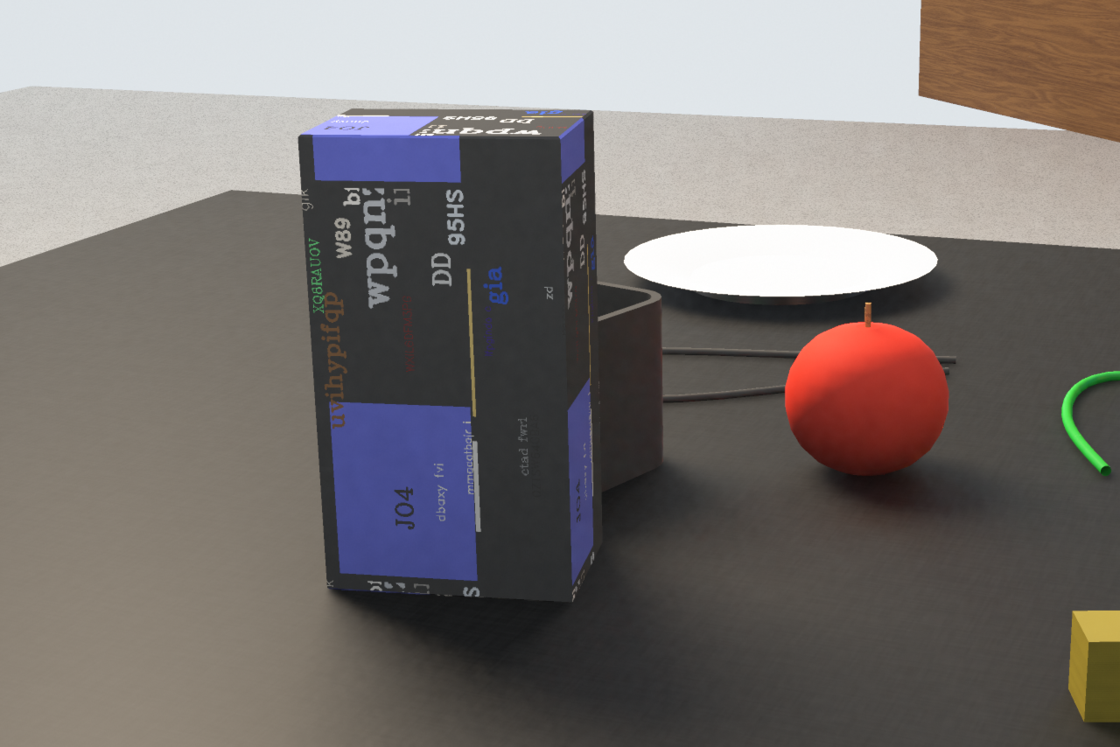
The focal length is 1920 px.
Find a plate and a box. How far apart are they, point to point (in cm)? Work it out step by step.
Plate: pixel (780, 262), depth ≈ 117.4 cm
Box: pixel (455, 349), depth ≈ 67.4 cm
Gap in the image plane ≈ 18.2 cm
Depth gap = 117.4 − 67.4 = 50.0 cm
Straight-line distance = √(gap in the image plane² + depth gap²) = √(18.2² + 50.0²) = 53.2 cm
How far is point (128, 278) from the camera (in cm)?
119.7
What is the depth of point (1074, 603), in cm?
68.1
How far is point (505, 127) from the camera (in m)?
0.667
